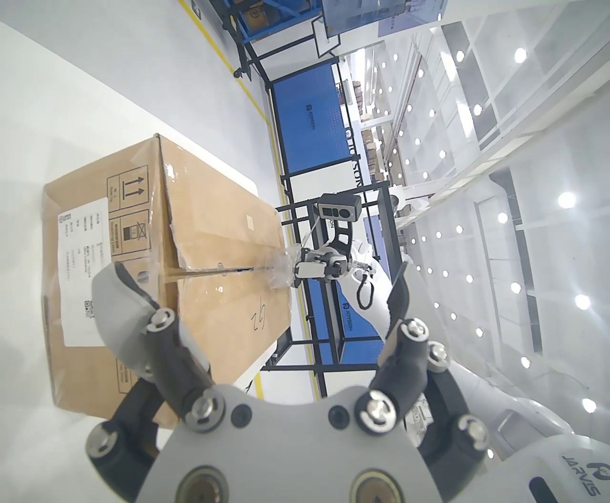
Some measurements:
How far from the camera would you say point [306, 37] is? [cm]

260.4cm

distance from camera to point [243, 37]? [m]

2.410m

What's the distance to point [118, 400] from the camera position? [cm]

17.9cm

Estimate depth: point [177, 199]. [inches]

7.5in

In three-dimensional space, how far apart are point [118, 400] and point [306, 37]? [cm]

367.7cm

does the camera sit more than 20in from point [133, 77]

yes

